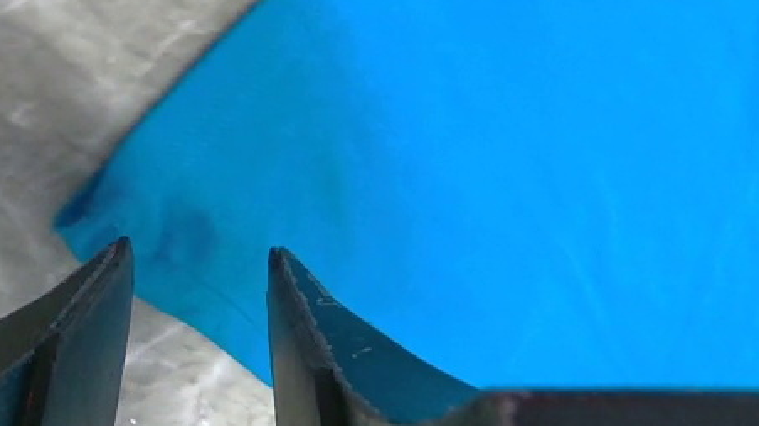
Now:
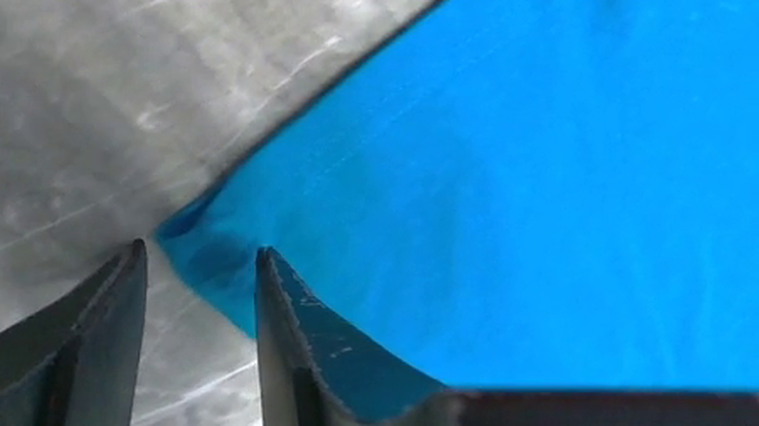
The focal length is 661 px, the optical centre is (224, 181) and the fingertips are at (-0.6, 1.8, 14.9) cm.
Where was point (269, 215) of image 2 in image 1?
[155, 193]
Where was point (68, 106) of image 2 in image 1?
out of view
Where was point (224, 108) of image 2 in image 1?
[93, 98]
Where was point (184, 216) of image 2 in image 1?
[73, 203]
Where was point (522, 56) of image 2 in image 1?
[380, 16]
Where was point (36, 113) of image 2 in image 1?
out of view
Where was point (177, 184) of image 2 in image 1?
[60, 173]
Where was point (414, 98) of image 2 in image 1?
[280, 66]
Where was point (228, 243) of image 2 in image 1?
[118, 223]
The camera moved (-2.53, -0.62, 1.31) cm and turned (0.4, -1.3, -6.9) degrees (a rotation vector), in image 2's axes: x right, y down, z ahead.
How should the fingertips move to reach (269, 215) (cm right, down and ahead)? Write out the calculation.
Same point in image 1: (155, 193)
Lens distortion: small
Without the rotation = (155, 193) rotated by (-0.4, 1.3, 6.9) degrees = (169, 190)
Parallax in x = 169 − 269 = -100 px
Pixels from centre = 169 − 224 = -55 px
Depth = (focal length × move right − pixels from centre × move ahead) ÷ parallax = (661 × (-2.53) − (-55) × 1.31) ÷ (-100) = (-1672.33 − (-72.05)) ÷ (-100) = -1600.28 ÷ (-100) = 16.0 cm
Right of the camera = (x − centre x) × depth ÷ focal length = (269 − 224) × 16.0 ÷ 661 = 1.1 cm
Down from the camera = (y − centre y) × depth ÷ focal length = (215 − 181) × 16.0 ÷ 661 = 0.8 cm
From the fingertips = (right, down, depth) − fingertips = (1.1, 0.8, 16.0) − (-0.6, 1.8, 14.9) = (1.7, -1.0, 1.1) cm
Between the fingers? maybe
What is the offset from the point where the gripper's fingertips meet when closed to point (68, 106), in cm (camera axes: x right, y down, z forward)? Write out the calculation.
Same point in image 1: out of view, so can't triangulate
Depth by eye ≈ 13.2 cm
Right of the camera = (x − centre x) × depth ÷ focal length = (68 − 224) × 13.2 ÷ 661 = -3.1 cm
Down from the camera = (y − centre y) × depth ÷ focal length = (106 − 181) × 13.2 ÷ 661 = -1.5 cm
From the fingertips = (right, down, depth) − fingertips = (-3.1, -1.5, 13.2) − (-0.6, 1.8, 14.9) = (-2.5, -3.3, -1.7) cm
Between the fingers? no
